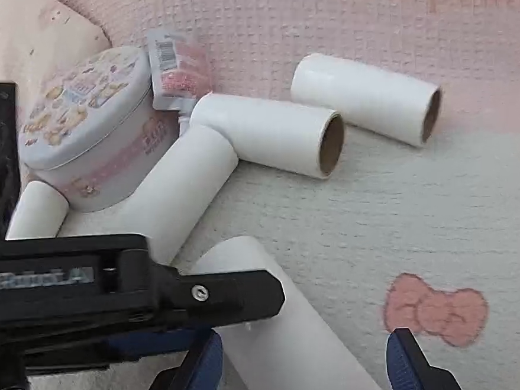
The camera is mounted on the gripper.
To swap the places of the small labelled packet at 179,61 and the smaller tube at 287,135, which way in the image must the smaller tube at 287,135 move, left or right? left
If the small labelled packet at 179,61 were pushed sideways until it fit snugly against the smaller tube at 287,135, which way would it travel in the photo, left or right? right
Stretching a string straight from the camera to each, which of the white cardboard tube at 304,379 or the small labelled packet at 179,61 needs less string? the white cardboard tube
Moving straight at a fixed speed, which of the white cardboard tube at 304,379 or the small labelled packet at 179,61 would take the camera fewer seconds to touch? the white cardboard tube
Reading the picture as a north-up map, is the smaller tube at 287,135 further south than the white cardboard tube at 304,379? no
